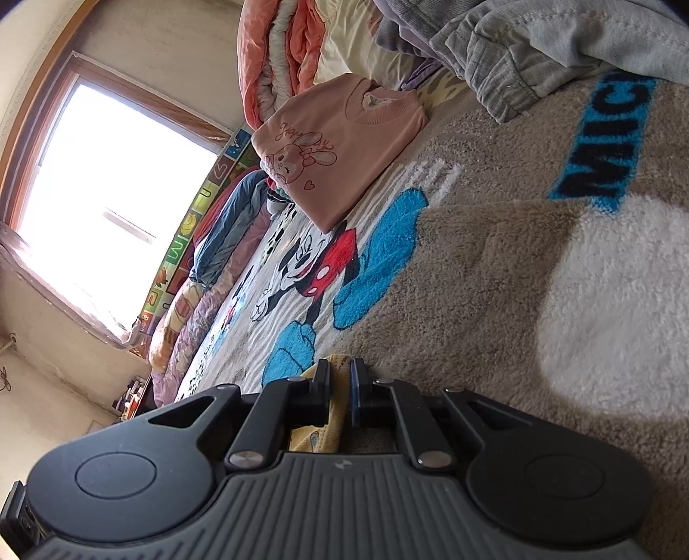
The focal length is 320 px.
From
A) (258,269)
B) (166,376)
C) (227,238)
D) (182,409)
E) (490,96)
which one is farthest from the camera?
(166,376)

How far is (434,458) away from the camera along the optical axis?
5.6 centimetres

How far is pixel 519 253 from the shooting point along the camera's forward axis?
100 millimetres

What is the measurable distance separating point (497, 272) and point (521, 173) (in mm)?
51

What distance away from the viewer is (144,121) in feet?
4.829

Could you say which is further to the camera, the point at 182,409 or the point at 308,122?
the point at 308,122

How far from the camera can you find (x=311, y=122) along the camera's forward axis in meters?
0.352

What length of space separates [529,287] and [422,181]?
131 mm

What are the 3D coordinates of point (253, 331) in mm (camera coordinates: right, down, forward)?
(-122, 58, 439)

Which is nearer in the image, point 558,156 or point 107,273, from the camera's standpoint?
point 558,156

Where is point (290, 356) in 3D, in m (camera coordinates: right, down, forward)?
(-0.041, 0.054, 0.256)

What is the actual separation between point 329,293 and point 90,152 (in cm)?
215.9

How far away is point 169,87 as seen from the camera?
1346 millimetres

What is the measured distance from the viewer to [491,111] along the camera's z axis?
0.149m

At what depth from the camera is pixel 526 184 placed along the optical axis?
11.3 centimetres

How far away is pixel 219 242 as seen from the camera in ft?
4.153

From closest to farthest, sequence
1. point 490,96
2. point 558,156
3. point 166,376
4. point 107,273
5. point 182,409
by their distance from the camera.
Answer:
point 182,409 < point 558,156 < point 490,96 < point 166,376 < point 107,273

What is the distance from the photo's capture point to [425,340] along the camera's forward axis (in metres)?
0.122

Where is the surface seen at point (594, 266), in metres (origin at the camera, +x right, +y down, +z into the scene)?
(0.073, -0.007, 0.071)

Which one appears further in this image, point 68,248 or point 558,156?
point 68,248

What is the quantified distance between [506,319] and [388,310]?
0.070 meters

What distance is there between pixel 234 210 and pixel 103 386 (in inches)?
73.00

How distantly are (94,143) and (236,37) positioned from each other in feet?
3.582
